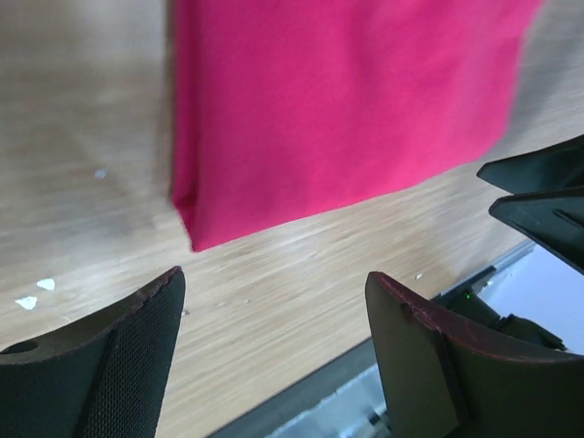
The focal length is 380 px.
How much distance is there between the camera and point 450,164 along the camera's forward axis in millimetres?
208

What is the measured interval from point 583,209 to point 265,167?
0.213m

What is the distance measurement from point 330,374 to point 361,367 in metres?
0.083

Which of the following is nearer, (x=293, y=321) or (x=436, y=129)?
(x=436, y=129)

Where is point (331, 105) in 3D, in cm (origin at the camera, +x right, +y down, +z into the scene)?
(1.5, -4.3, 14.6)

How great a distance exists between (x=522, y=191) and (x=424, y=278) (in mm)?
183

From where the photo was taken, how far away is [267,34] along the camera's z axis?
11.8 centimetres

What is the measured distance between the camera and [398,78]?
0.509ft

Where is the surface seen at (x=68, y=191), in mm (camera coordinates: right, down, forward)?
(-74, -9, 125)

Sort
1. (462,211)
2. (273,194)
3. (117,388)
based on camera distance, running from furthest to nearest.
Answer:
(462,211)
(273,194)
(117,388)

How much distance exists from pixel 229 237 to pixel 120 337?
7.2cm

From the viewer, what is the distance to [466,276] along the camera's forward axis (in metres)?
0.589

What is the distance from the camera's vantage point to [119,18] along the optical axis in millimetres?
103

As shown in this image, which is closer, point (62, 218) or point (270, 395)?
point (62, 218)

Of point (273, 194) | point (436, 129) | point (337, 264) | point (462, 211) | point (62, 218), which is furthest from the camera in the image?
point (462, 211)

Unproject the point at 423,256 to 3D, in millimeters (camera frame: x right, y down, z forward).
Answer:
(137, 39, 397)

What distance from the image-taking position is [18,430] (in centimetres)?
5.6

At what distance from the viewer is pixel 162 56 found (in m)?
0.116

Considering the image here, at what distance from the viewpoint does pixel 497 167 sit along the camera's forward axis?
292 mm

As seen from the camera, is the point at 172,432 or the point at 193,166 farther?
the point at 172,432

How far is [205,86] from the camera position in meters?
0.119

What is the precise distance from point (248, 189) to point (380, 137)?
63mm

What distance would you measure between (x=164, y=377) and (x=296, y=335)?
0.712ft
